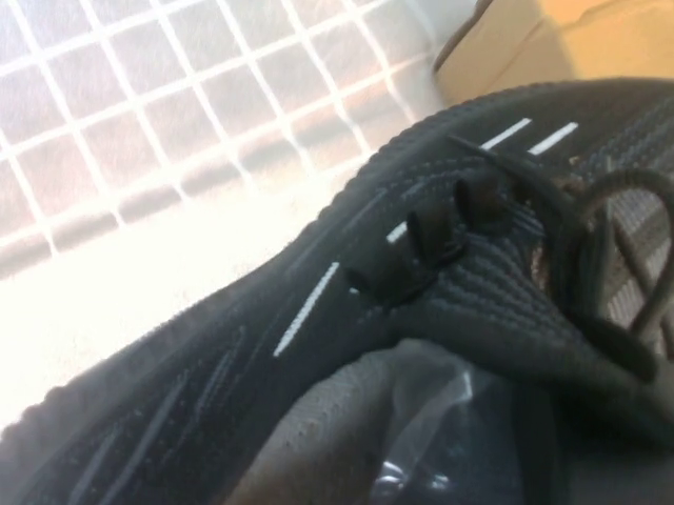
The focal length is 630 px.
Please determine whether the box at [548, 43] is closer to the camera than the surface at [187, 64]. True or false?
true

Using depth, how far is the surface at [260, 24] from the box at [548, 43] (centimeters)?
19.5 centimeters

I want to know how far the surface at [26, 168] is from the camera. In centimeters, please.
38.0 centimeters

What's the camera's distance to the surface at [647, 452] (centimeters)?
7.8 centimeters

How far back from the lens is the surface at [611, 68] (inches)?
17.9 inches

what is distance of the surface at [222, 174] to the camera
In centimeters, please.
40.1 centimeters

